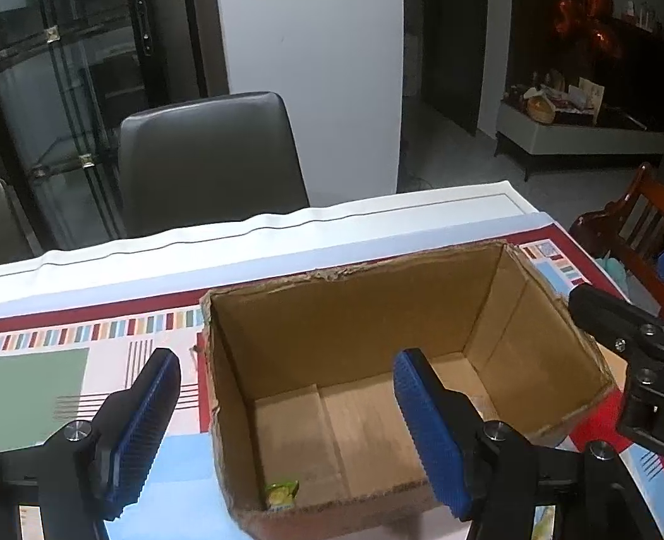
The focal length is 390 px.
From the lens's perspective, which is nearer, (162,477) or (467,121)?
(162,477)

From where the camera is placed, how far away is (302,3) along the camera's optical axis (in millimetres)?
973

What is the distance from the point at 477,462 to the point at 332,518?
13.5 centimetres

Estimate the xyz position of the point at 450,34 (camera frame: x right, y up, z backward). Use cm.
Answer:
(98.7, 182.5, -256.6)

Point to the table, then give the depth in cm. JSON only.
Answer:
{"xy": [177, 248], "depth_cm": 52.3}

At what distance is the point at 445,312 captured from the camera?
31.9 cm

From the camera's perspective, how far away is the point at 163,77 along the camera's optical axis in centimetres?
108.6

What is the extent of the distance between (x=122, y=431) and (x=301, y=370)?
0.26m

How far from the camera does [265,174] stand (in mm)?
783

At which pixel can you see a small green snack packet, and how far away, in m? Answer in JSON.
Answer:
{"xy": [280, 494], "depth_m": 0.268}

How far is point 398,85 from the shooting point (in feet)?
4.04

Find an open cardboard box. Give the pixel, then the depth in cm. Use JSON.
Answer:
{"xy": [354, 310], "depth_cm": 28.5}

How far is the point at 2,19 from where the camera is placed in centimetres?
74.1

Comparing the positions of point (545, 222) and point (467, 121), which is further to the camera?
point (467, 121)

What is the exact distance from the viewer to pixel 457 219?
573mm

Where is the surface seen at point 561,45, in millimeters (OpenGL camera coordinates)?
(1568, 1423, -1915)

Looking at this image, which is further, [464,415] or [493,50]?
[493,50]

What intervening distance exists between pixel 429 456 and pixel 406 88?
3.62 m

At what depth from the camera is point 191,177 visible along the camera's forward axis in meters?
0.75

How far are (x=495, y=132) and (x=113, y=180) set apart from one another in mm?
2305
